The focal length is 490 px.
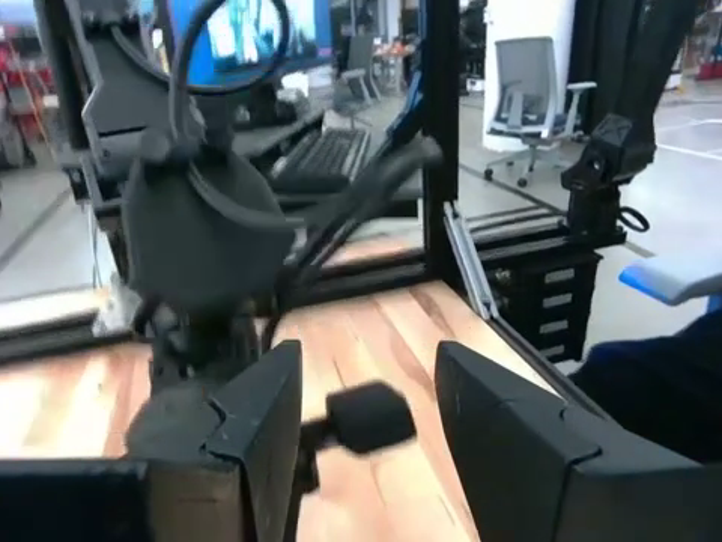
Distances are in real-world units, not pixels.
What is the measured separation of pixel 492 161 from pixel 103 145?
4042 millimetres

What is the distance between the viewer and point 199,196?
7.24 inches

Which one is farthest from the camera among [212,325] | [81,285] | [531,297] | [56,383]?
[81,285]

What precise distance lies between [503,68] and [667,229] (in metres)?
1.68

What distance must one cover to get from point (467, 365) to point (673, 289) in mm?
778

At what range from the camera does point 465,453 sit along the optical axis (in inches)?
3.54

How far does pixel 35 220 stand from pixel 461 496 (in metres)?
4.19

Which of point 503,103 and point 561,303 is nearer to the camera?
point 561,303

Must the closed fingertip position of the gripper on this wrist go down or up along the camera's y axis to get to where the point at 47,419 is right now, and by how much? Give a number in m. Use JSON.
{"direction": "down", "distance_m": 0.125}

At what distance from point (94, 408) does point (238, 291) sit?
0.38 metres

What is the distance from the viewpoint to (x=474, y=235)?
2.387 feet

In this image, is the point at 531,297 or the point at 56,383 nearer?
the point at 56,383

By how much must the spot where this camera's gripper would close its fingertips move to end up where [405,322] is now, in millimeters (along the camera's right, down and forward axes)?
(48, 40, 460)

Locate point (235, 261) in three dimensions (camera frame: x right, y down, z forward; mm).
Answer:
(-49, -4, 185)

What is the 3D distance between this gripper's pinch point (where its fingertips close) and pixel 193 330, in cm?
15.0

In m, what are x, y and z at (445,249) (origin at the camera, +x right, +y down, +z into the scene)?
(0.107, -0.028, 0.634)

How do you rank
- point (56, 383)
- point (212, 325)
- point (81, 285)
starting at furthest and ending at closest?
point (81, 285), point (56, 383), point (212, 325)

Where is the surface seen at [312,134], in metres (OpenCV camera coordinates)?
(-0.116, -0.317, 1.134)

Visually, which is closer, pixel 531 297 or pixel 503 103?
pixel 531 297

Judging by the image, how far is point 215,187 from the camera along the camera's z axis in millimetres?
189

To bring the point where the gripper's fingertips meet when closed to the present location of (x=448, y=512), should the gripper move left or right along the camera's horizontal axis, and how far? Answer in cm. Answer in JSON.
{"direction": "right", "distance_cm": 5.9}

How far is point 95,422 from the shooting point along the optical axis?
44.4 cm

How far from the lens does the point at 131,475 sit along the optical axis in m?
0.03

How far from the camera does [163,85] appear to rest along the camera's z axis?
0.931 feet

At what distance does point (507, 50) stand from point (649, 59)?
3347 mm

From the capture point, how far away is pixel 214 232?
18.4 centimetres

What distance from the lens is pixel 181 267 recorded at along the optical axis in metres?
0.18
